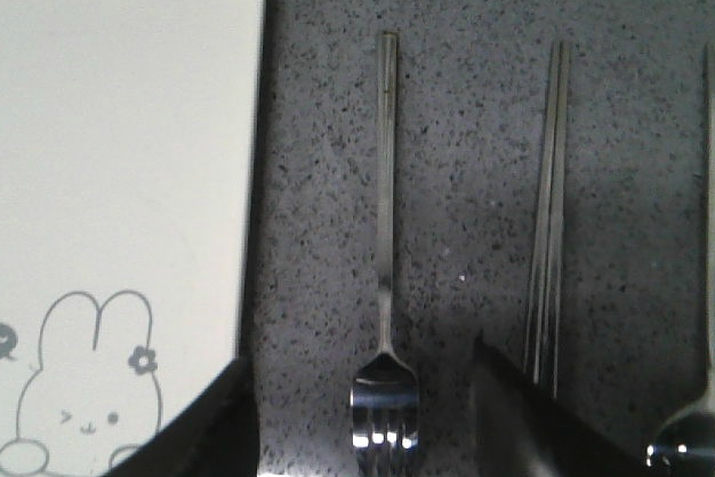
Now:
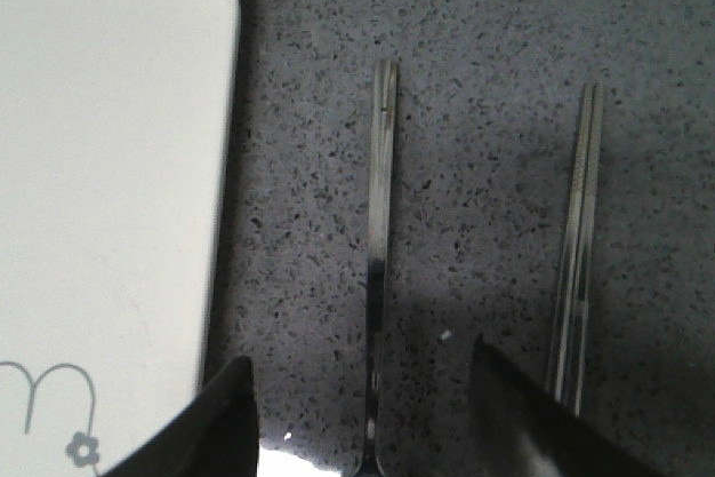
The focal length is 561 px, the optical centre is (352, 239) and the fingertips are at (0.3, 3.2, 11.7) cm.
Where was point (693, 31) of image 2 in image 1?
out of view
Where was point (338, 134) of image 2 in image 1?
[349, 93]
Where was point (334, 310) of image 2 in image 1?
[350, 236]
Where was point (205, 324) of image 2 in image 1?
[243, 252]
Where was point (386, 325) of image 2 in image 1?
[395, 247]
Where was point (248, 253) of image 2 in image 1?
[277, 193]
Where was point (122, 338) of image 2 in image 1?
[174, 266]
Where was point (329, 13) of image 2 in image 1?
out of view
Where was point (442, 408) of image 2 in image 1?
[444, 312]
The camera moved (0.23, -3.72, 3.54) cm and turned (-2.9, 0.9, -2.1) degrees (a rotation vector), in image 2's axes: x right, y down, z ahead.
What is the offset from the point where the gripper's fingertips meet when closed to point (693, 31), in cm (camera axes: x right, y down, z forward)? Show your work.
Same point in image 1: out of view, so can't triangulate
Depth: about 19.9 cm
Right of the camera = (x - centre x) * depth / focal length = (693 - 352) * 19.9 / 561 = 12.1 cm
Down from the camera = (y - centre y) * depth / focal length = (31 - 239) * 19.9 / 561 = -7.4 cm
Offset = (right, down, depth) - fingertips = (12.1, -7.4, 19.9) - (0.3, 3.2, 11.7) = (11.8, -10.6, 8.2) cm
Would closing now pinch that exact spot? no
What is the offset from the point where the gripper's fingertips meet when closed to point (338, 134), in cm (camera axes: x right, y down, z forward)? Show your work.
Same point in image 1: (349, 93)
Lens distortion: small
With the camera's turn undone = (349, 93) rotated by (2.9, -0.9, 2.1) degrees = (346, 62)
Disparity in y = 62 - 134 = -72 px
Pixels from centre = 62 - 239 = -177 px
Depth = (focal length * move down - pixels from centre * move ahead) / disparity = (561 * (-3.72) - (-177) * 3.54) / (-72) = (-2086.92 - (-626.58)) / (-72) = -1460.34 / (-72) = 20.3 cm
Right of the camera = (x - centre x) * depth / focal length = (338 - 352) * 20.3 / 561 = -0.5 cm
Down from the camera = (y - centre y) * depth / focal length = (134 - 239) * 20.3 / 561 = -3.8 cm
Offset = (right, down, depth) - fingertips = (-0.5, -3.8, 20.3) - (0.3, 3.2, 11.7) = (-0.8, -7.0, 8.6) cm
Would closing now pinch that exact spot? no
